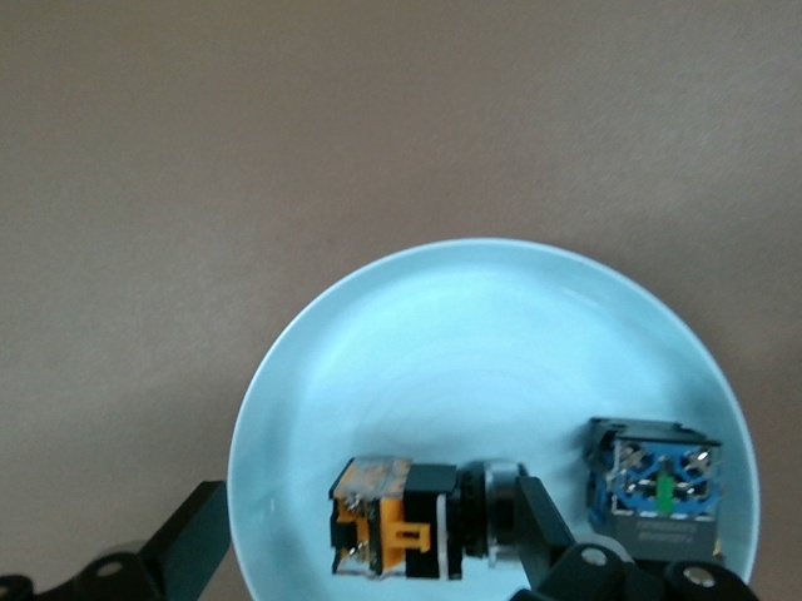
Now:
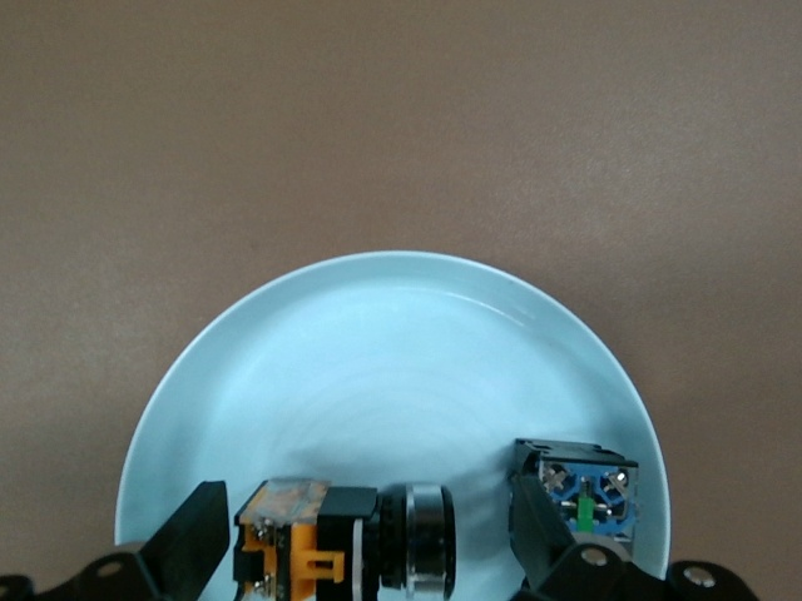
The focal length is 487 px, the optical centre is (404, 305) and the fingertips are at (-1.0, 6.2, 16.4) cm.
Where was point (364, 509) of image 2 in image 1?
[446, 485]
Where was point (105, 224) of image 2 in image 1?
[199, 229]
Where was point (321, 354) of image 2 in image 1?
[398, 340]
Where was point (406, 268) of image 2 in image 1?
[476, 255]
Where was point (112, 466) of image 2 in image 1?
[220, 444]
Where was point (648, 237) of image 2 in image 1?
[730, 206]
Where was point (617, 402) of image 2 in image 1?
[698, 380]
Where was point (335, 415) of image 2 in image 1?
[414, 396]
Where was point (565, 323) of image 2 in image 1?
[640, 302]
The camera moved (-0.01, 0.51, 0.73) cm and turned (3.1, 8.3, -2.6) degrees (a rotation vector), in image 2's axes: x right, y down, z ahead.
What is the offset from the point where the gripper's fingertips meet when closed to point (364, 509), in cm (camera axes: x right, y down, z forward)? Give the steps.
Same point in image 1: (446, 485)
Lens distortion: small
With the camera's turn undone = (446, 485) rotated by (-3.1, -8.3, 2.6) degrees = (366, 516)
Shift in y = 516 - 509 = 7 px, too small to triangulate
Estimated depth ≈ 14.7 cm
Right of the camera = (x - centre x) · depth / focal length = (364 - 404) · 14.7 / 487 = -1.2 cm
Down from the camera = (y - centre y) · depth / focal length = (509 - 305) · 14.7 / 487 = 6.2 cm
From the fingertips = (right, down, depth) - fingertips = (-1.2, 6.2, 14.7) - (-1.0, 6.2, 16.4) = (-0.2, 0.0, -1.7) cm
Is that point where the fingertips would close? yes
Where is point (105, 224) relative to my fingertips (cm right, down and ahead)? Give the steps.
Same point in image 1: (199, 229)
Lens distortion: small
With the camera's turn undone = (199, 229) rotated by (-3.1, -8.3, 2.6) degrees = (115, 240)
Shift in y = 240 - 224 = 16 px
Pixels from centre = 240 - 305 = -65 px
Depth = (focal length · move down - pixels from centre · move ahead) / shift = (487 · 0.51 - (-65) · 0.73) / 16 = (248.37 - (-47.45)) / 16 = 295.82 / 16 = 18.5 cm
Right of the camera = (x - centre x) · depth / focal length = (105 - 404) · 18.5 / 487 = -11.4 cm
Down from the camera = (y - centre y) · depth / focal length = (224 - 305) · 18.5 / 487 = -3.1 cm
From the fingertips = (right, down, depth) - fingertips = (-11.4, -3.1, 18.5) - (-1.0, 6.2, 16.4) = (-10.4, -9.3, 2.1) cm
Is that point where the fingertips would close? no
